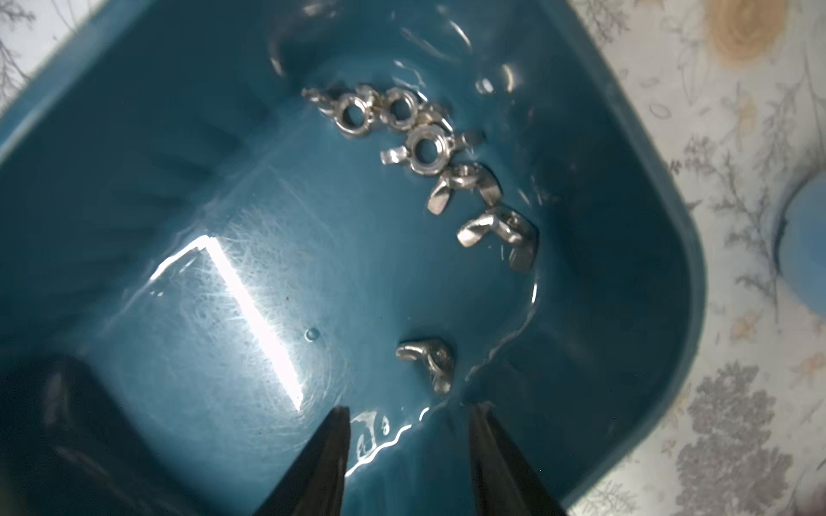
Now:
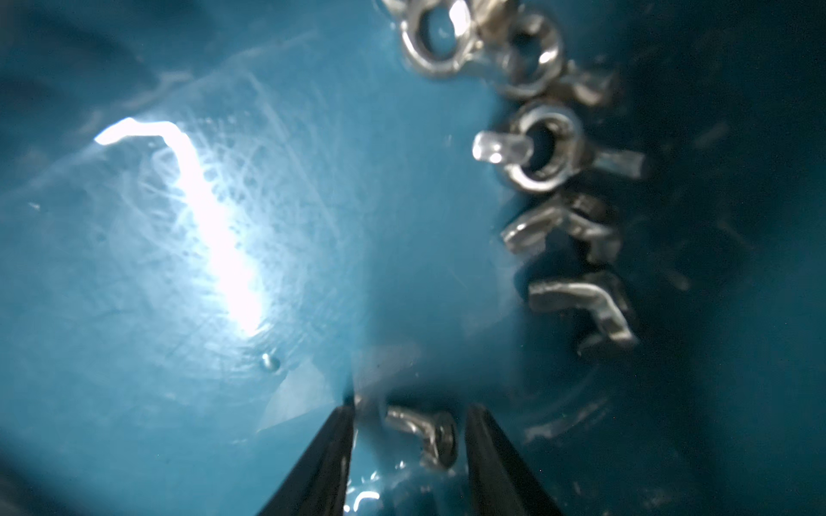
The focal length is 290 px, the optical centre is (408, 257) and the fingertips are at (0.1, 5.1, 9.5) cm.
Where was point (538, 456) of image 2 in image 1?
[509, 353]
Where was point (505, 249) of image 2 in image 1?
[431, 213]
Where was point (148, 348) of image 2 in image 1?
[237, 342]
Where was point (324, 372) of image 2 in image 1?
[347, 331]
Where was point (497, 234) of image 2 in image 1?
[425, 206]
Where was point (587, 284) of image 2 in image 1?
[485, 216]
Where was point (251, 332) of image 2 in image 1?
[296, 314]
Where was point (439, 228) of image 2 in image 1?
[390, 213]
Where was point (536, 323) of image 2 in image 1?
[476, 256]
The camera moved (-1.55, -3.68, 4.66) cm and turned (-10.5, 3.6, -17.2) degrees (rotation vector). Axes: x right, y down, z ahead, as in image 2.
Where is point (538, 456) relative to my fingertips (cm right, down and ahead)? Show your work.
Match in image 1: (509, 353)
Lens distortion: small
With the camera's turn undone = (509, 353) rotated by (10.5, -3.6, 17.2) degrees = (462, 317)
Shift in y = 317 - 456 = -139 px
Pixels from centre = 317 - 257 = 60 px
Depth = (focal length * move down - pixels from centre * move ahead) / shift = (290 * (-3.68) - 60 * 4.66) / (-139) = (-1067.2 - 279.6) / (-139) = -1346.8 / (-139) = 9.7 cm
Right of the camera ≈ 4.4 cm
Down from the camera ≈ 6.2 cm
From the fingertips = (right, down, depth) - fingertips = (4.4, 6.2, 9.7) - (0.1, 5.1, 9.5) = (4.3, 1.1, 0.2) cm
Is that point where the fingertips would close? maybe
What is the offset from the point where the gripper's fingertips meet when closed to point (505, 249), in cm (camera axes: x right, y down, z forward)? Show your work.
Match in image 1: (431, 213)
Lens distortion: small
With the camera's turn undone = (431, 213) rotated by (10.5, -3.6, 17.2) degrees = (434, 164)
Shift in y = 164 - 249 = -85 px
Pixels from centre = 164 - 257 = -93 px
Depth = (focal length * move down - pixels from centre * move ahead) / shift = (290 * (-3.68) - (-93) * 4.66) / (-85) = (-1067.2 - (-433.38)) / (-85) = -633.82 / (-85) = 7.5 cm
Right of the camera = (x - centre x) * depth / focal length = (505 - 408) * 7.5 / 290 = 2.5 cm
Down from the camera = (y - centre y) * depth / focal length = (249 - 257) * 7.5 / 290 = -0.2 cm
From the fingertips = (right, down, depth) - fingertips = (2.5, -0.2, 7.5) - (0.1, 5.1, 9.5) = (2.4, -5.3, -2.0) cm
Is that point where the fingertips would close? no
